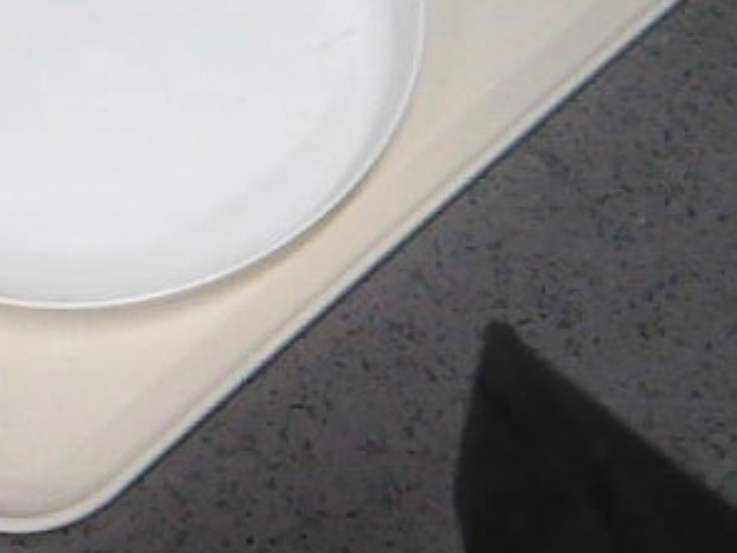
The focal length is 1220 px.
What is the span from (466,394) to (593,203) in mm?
65

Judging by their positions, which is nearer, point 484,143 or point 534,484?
point 534,484

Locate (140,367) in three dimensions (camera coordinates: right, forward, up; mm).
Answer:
(-57, 306, -23)

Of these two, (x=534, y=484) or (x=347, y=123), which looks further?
(x=347, y=123)

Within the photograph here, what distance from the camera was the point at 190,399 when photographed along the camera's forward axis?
0.302 meters

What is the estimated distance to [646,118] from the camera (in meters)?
0.343

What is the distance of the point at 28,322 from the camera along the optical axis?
310mm

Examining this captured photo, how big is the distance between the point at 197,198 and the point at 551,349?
0.099m

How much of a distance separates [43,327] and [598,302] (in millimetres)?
141

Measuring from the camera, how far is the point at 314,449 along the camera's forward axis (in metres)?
0.300

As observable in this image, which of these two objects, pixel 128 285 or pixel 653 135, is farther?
pixel 653 135

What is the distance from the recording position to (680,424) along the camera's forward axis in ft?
1.006

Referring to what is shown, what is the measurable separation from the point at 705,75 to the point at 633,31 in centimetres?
2.3

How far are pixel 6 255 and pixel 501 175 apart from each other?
13.4 centimetres

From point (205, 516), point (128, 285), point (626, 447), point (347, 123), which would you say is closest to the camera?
point (626, 447)

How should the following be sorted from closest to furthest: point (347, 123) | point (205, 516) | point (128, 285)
point (205, 516), point (128, 285), point (347, 123)

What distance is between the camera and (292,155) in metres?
0.332

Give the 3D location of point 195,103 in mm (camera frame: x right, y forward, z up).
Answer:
(-48, 338, 48)

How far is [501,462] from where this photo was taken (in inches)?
4.41

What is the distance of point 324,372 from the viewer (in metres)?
0.308

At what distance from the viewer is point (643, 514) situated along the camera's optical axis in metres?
0.089

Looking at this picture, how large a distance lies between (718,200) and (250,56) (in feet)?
0.430

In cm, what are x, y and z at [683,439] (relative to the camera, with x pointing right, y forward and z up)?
(7.3, 30.5, -3.7)
